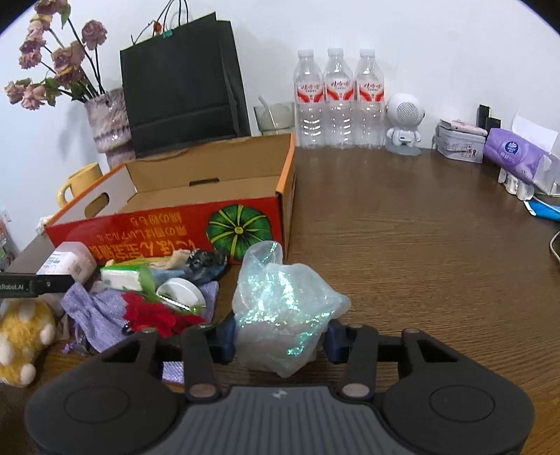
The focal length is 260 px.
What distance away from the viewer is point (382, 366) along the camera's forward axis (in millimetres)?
144

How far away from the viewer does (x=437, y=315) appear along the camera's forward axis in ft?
0.57

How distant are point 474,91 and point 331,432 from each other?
2.338 ft

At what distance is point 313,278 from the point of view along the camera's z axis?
12.8 centimetres

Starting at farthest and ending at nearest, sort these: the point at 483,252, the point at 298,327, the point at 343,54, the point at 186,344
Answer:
the point at 343,54 → the point at 483,252 → the point at 298,327 → the point at 186,344

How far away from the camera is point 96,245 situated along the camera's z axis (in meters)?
0.25

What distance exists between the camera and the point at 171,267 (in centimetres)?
18.2

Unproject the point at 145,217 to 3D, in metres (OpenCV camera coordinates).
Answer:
(-0.127, -0.032, 0.219)

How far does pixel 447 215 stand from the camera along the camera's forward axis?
282 millimetres

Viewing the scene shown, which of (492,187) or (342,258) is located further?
(492,187)

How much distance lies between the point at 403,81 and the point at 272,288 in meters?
0.58

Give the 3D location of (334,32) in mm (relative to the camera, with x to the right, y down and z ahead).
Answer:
(114, -467, 396)

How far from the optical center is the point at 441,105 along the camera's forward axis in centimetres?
45.0

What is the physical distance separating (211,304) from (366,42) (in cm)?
58.1

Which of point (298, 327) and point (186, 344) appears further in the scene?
point (298, 327)

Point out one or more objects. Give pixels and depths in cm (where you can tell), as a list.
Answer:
- red flower (151, 315): 14.5 cm
- yellow plush toy (21, 336)
- crumpled clear iridescent bag (284, 308)
- white round lid (180, 292): 17.5 cm

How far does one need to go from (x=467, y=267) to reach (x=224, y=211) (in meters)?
0.24

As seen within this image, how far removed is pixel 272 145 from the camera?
1.273 feet
